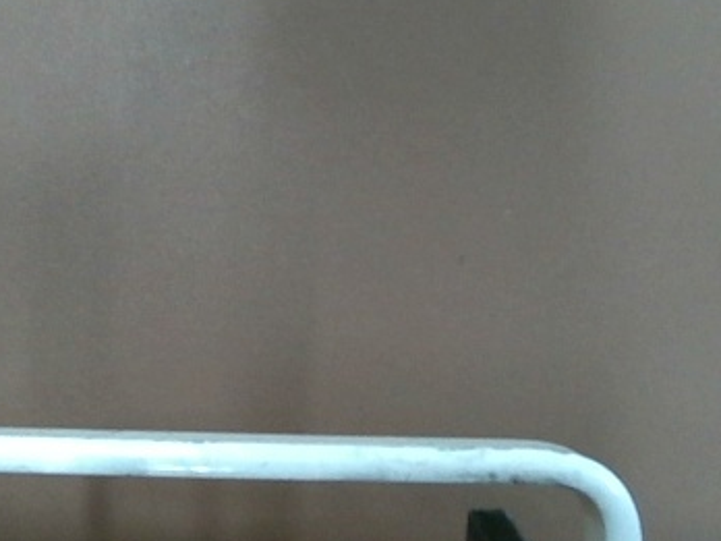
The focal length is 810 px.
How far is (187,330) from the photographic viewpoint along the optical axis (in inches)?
11.66

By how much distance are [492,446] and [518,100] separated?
166mm

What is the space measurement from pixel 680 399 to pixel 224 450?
0.210m

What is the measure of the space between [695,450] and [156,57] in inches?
9.88

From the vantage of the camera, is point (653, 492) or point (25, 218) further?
point (653, 492)

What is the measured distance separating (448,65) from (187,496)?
0.620ft

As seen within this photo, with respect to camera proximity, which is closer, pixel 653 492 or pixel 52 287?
pixel 52 287

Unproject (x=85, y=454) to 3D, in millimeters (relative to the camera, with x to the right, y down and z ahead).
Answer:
(-58, 39, 165)

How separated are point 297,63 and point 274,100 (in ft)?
0.053

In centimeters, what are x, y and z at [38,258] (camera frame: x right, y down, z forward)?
(-12.0, -0.5, 28.9)

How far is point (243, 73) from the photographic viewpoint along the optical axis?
29.3cm

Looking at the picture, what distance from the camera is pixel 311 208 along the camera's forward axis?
29.8cm

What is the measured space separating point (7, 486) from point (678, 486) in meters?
0.254

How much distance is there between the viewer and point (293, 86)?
0.969 feet

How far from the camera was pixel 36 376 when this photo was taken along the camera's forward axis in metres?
0.292

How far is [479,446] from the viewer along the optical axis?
176 mm

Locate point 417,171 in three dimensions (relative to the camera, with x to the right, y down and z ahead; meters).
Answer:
(0.021, -0.037, 0.302)

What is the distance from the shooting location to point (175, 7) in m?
0.290

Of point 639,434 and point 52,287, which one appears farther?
point 639,434

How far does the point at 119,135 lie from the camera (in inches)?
11.42

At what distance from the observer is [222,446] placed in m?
0.169
